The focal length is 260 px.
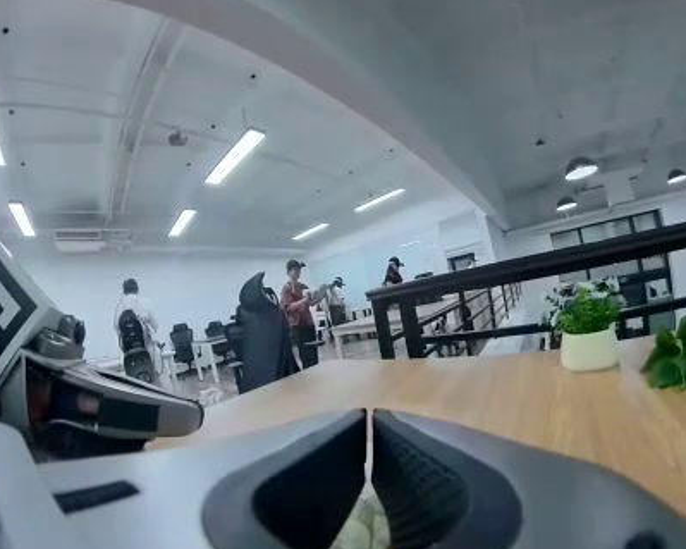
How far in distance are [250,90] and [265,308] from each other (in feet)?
9.841

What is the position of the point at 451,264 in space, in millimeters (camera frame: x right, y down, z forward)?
(2217, -223, 5049)

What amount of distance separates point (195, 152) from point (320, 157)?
6.814ft

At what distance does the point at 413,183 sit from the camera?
16.506 feet

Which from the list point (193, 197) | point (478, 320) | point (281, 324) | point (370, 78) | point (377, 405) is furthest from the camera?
point (193, 197)

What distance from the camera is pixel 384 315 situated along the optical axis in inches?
44.30

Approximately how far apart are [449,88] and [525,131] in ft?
5.332

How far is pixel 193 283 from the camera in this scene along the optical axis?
218.05 inches

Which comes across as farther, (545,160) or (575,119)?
(545,160)

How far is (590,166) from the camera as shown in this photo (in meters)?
2.472

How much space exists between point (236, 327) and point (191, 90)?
2799 mm

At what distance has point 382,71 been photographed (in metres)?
1.490

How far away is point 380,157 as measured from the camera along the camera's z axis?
4.704m

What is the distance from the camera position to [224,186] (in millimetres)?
4771

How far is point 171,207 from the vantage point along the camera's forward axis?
4.990 metres

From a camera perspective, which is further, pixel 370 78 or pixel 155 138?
pixel 155 138

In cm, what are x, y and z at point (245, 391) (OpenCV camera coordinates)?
(-50.2, 58.2, 121.5)

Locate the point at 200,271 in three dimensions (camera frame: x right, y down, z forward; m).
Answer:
(-3.289, -0.095, 5.685)

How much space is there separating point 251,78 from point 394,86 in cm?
200.3

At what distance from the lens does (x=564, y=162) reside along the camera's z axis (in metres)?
3.738

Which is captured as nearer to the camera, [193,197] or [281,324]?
[281,324]

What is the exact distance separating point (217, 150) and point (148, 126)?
1103 mm

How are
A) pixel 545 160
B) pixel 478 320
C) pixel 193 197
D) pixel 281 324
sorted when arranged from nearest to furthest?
pixel 281 324, pixel 478 320, pixel 545 160, pixel 193 197
